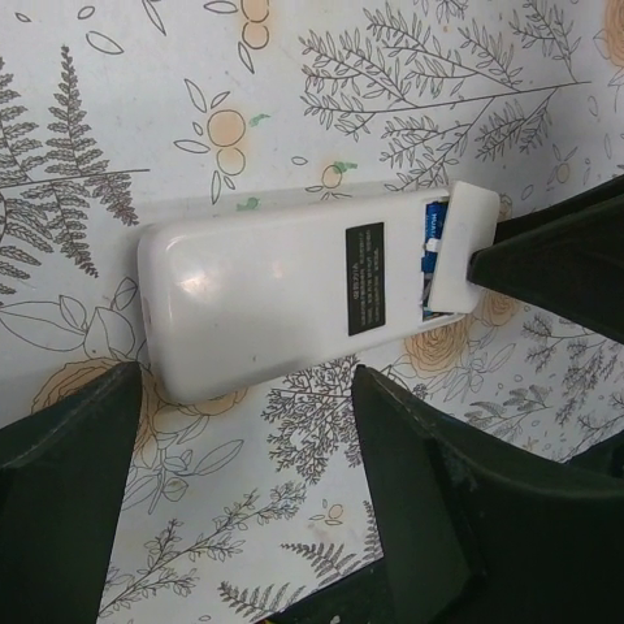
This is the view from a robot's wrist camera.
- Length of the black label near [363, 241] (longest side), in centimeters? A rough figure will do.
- Around 4 centimeters
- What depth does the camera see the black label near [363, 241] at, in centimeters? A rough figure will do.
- Around 17 centimeters
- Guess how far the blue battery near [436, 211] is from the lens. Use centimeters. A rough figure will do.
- Around 18 centimeters
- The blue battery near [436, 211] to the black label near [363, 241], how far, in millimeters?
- Around 36 millimeters
